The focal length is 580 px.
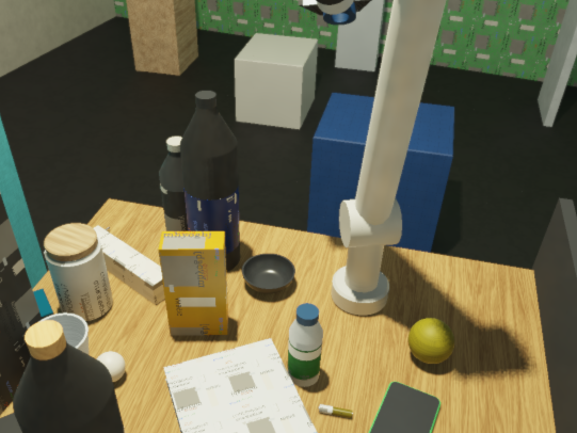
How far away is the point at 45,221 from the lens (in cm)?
249.6

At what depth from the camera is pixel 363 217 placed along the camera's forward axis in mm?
838

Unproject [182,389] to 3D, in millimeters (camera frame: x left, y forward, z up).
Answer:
(142, 773, -234)

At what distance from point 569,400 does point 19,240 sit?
1080 mm

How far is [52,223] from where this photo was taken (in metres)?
2.48

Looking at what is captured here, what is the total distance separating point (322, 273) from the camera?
39.76 inches

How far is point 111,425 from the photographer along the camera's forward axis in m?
0.53

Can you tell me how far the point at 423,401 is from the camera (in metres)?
0.80

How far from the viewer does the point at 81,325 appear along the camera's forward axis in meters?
0.80

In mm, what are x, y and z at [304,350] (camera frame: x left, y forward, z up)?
(-21, 771, -178)

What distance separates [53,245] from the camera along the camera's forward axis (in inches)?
32.67

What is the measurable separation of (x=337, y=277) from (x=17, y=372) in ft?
1.62

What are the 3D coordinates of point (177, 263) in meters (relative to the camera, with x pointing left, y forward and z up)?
(0.153, 0.798, -0.066)

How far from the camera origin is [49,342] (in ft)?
1.53
